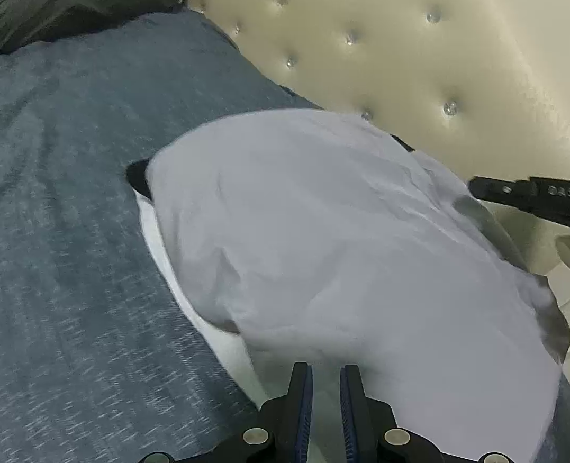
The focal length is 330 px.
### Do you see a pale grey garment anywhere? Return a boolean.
True

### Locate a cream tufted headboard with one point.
(402, 32)

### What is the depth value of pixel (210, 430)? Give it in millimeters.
197mm

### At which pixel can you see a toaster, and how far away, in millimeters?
I'd need a view that shows the toaster, and this one doesn't.

